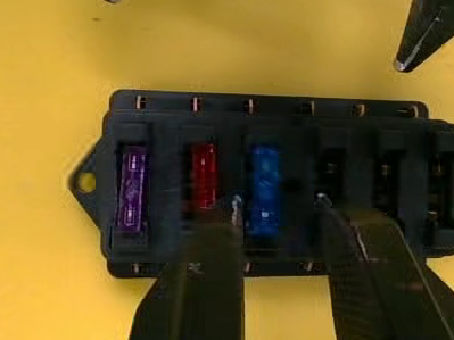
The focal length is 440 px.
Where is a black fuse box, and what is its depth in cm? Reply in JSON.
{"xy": [174, 154], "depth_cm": 12.0}
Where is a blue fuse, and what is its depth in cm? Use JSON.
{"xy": [265, 155], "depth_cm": 12.1}
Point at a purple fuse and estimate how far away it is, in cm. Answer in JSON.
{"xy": [133, 172], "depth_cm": 11.7}
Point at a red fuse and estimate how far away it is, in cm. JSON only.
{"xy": [204, 180], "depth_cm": 12.0}
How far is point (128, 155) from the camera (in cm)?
11.7
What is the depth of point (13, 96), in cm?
12.6
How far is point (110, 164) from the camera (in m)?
0.116
